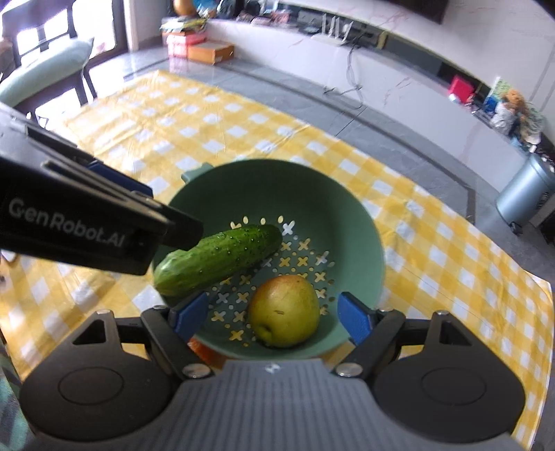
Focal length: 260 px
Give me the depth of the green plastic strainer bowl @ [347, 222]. Around 250 mm
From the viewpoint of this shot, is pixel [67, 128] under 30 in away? Yes
